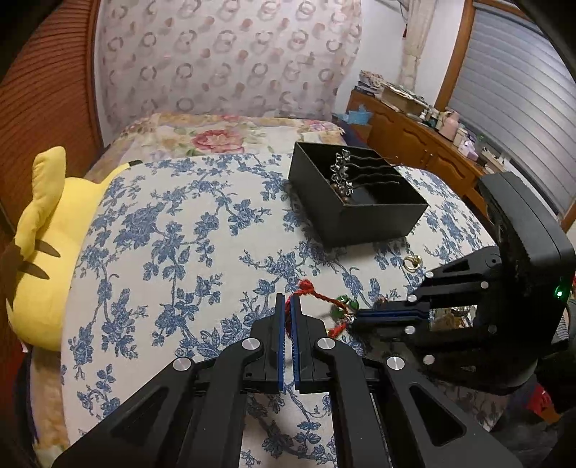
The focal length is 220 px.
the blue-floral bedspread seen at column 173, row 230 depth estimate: 20.3 centimeters
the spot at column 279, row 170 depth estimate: 30.7 centimeters
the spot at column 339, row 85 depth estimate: 171.0 centimeters
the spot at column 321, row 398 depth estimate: 13.0 centimeters
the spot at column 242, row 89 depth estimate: 156.2 centimeters
